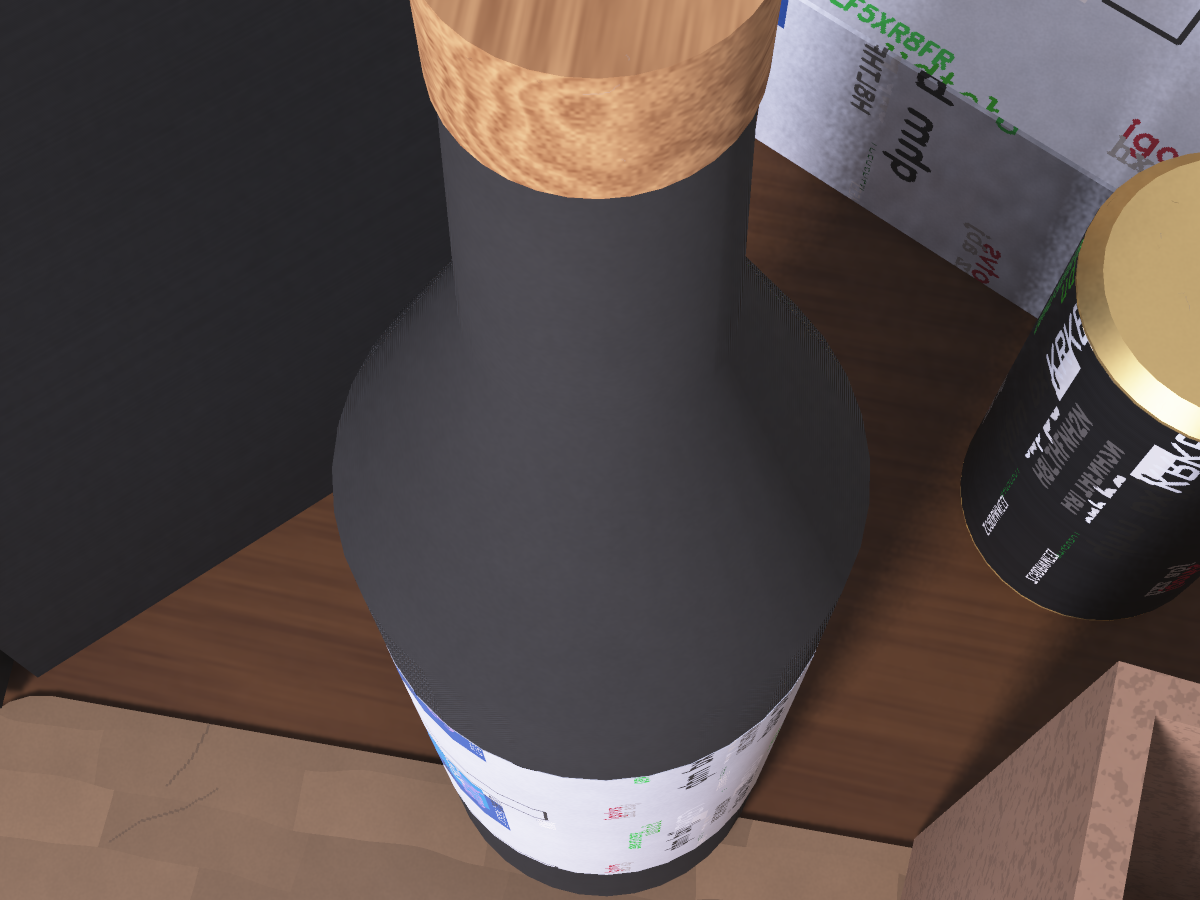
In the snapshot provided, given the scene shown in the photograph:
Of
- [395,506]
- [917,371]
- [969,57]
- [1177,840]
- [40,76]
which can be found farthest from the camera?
[917,371]

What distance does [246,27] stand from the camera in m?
0.260

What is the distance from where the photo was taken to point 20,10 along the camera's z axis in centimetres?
22.8

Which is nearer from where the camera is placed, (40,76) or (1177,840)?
(40,76)

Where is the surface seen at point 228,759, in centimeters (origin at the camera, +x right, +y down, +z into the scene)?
(-9.1, 7.6, 40.2)

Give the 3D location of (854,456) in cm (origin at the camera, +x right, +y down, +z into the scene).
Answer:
(3.5, 0.1, 22.3)

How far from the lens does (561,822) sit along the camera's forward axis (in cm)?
29.2

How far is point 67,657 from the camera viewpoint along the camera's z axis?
41.1 centimetres

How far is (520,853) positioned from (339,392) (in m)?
0.114

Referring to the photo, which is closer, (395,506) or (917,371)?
(395,506)

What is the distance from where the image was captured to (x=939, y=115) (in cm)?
40.4

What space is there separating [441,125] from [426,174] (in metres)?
0.188

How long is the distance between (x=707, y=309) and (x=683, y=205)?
2.3 cm

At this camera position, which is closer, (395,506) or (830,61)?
(395,506)

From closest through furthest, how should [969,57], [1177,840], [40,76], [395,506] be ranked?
[395,506] < [40,76] < [1177,840] < [969,57]

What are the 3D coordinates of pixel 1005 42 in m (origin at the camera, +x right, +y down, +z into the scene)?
(0.099, -0.099, 0.398)

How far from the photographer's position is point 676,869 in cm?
37.5

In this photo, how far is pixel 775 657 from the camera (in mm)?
218

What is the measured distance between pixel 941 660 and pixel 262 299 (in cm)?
19.4

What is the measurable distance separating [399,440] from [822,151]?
0.275 m

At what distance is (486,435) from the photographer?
18.5 centimetres

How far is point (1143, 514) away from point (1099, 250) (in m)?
0.061

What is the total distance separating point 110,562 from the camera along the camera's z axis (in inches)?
15.07
